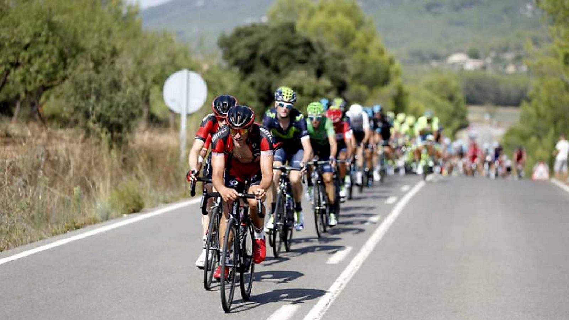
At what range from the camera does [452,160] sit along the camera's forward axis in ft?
130

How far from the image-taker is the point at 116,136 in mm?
19500

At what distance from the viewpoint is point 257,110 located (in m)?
66.4

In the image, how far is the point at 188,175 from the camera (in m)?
8.41

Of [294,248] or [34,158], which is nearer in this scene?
[294,248]

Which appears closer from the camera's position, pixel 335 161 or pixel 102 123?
pixel 335 161

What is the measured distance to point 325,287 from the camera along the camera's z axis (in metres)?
8.88

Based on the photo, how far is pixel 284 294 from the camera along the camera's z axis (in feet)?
27.6

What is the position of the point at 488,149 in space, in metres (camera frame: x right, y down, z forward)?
(8.48, -0.45, 38.44)

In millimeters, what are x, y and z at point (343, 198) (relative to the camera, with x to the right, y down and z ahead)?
(905, 599, 14250)

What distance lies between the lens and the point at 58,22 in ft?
81.8

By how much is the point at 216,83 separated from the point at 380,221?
1430 inches

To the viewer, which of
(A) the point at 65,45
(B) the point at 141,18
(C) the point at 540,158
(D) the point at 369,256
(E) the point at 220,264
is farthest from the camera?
(C) the point at 540,158

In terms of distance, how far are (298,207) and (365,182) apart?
37.7 feet

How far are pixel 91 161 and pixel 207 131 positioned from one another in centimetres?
772

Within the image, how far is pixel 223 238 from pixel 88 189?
885 centimetres

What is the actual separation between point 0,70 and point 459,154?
2667 centimetres

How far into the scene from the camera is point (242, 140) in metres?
7.71

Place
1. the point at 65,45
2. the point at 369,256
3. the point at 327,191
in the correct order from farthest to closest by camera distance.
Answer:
the point at 65,45
the point at 327,191
the point at 369,256

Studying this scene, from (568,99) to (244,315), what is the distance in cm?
4278

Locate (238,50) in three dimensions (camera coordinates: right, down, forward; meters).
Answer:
(-3.41, -8.12, 68.56)

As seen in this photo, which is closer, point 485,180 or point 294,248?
point 294,248

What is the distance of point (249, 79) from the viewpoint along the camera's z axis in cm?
6706
